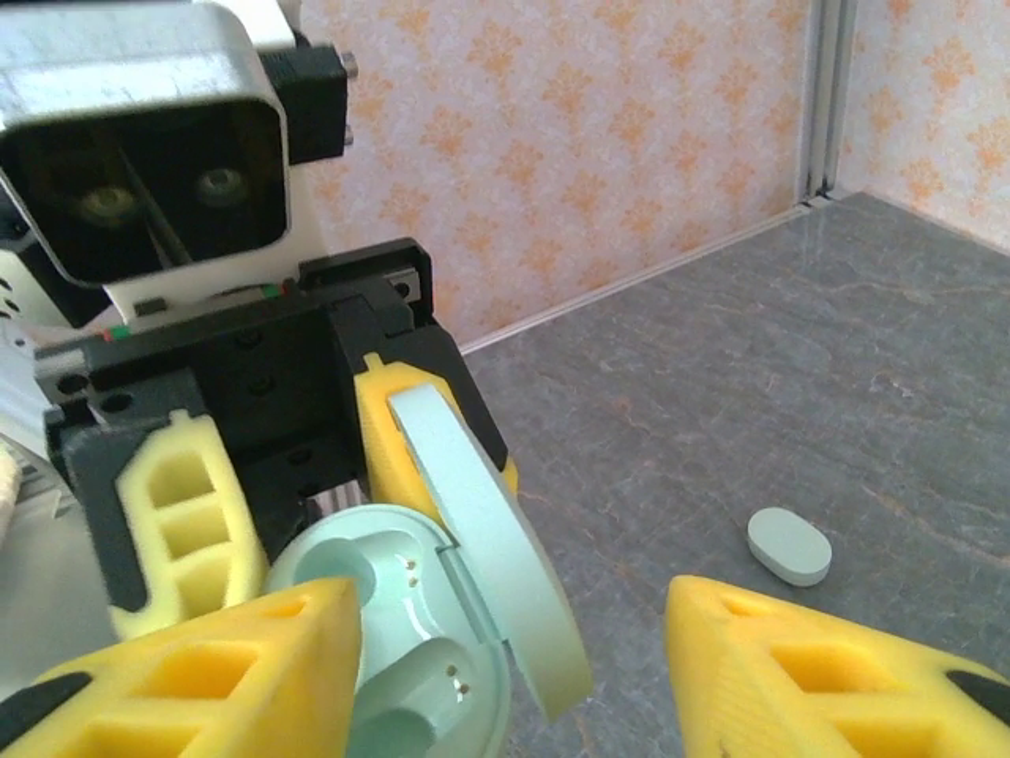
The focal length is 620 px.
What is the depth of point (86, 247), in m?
0.107
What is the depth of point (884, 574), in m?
0.426
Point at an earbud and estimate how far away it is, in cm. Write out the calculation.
Position in the image: (788, 547)
Edges: (770, 572), (805, 520)
Size in the image = √((805 − 770)² + (572 − 520)²) = 63 px
Actual size ≈ 4.6 cm
Distance from the camera = focal length × actual size ÷ size in the image = 620 × 4.6 ÷ 63 = 45.3 cm
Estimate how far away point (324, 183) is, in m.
0.650
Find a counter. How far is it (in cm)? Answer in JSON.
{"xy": [821, 395], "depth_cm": 55.6}
